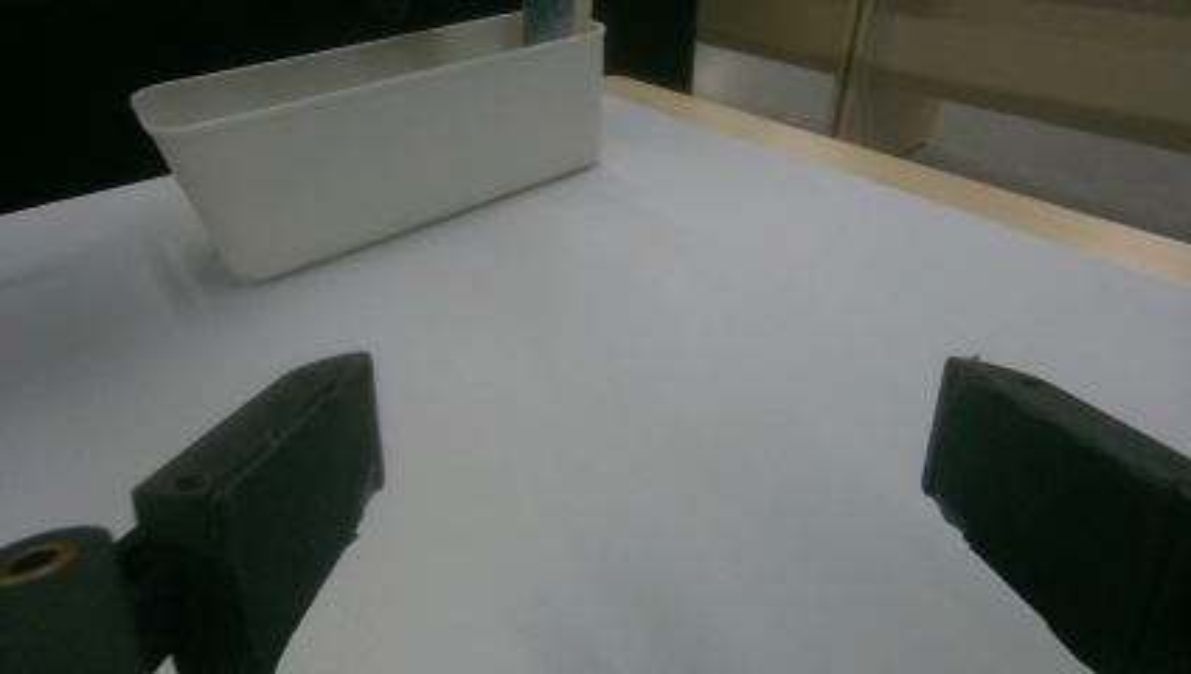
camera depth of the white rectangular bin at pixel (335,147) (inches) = 13
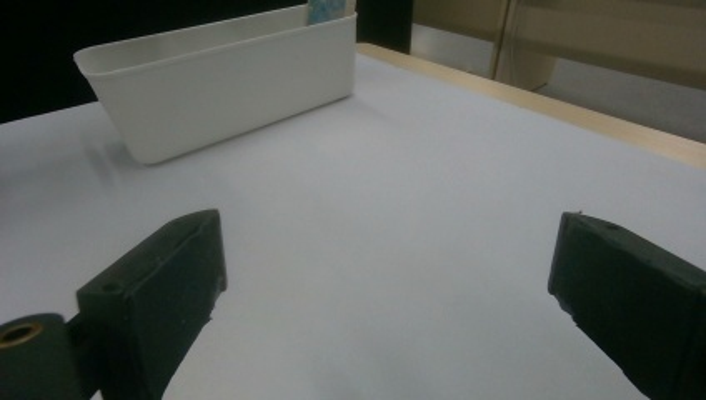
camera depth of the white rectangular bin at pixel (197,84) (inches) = 13
